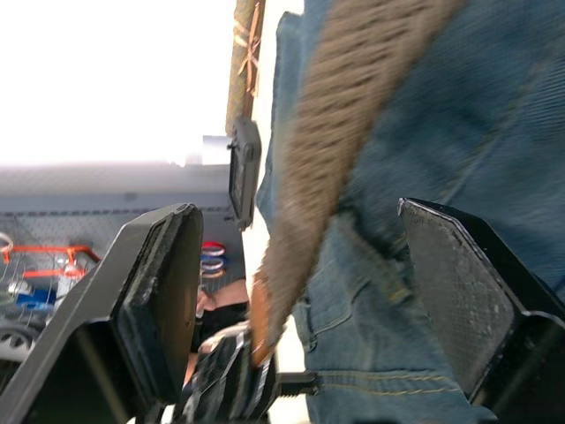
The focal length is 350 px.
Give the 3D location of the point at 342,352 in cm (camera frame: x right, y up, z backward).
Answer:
(4.2, -10.0, -23.6)

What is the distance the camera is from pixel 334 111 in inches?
3.41

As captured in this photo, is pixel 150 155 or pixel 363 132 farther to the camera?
pixel 150 155

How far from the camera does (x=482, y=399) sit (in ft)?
0.22

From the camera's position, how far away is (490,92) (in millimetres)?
101

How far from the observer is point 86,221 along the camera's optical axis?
2.864 ft

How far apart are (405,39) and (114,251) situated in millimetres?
78

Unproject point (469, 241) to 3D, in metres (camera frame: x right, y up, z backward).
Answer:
(0.038, -0.007, -0.069)

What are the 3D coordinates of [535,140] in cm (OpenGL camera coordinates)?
(6.8, 1.8, -9.1)

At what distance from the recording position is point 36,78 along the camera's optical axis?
67.2 centimetres

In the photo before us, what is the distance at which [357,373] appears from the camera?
0.22 meters

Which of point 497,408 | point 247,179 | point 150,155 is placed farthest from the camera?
point 150,155

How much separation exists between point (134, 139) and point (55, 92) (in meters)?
0.18

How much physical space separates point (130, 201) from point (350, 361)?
2.779 ft

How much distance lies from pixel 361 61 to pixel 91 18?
711 millimetres

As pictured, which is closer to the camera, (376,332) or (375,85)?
(375,85)

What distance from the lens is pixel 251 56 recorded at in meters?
0.57

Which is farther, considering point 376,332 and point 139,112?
point 139,112

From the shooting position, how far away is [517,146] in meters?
0.10

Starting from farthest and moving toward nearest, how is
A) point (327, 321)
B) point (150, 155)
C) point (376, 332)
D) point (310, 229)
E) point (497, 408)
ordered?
point (150, 155), point (327, 321), point (376, 332), point (310, 229), point (497, 408)

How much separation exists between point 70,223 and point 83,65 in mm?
410

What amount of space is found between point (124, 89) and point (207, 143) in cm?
20.7

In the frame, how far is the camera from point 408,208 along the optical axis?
0.10 metres
